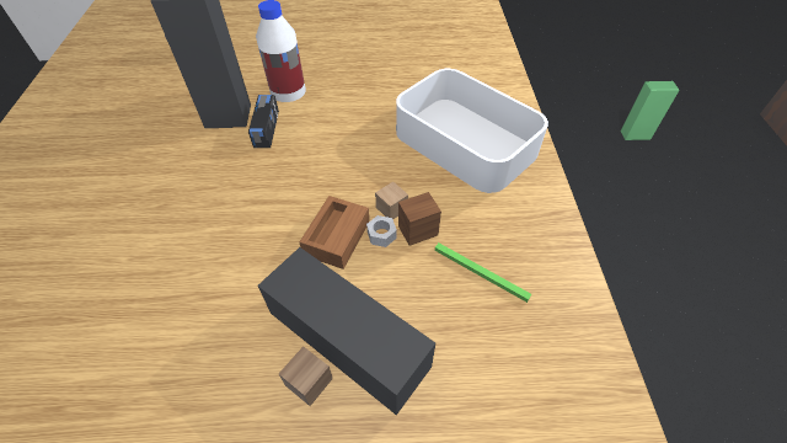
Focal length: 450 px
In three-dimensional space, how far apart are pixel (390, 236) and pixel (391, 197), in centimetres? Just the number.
5.1
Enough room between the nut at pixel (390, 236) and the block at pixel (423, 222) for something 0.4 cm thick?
Yes
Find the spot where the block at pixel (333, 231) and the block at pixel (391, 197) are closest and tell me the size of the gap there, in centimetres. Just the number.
2.0
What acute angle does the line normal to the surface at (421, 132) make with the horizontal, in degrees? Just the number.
0
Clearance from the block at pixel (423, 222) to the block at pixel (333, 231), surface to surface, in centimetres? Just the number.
3.6
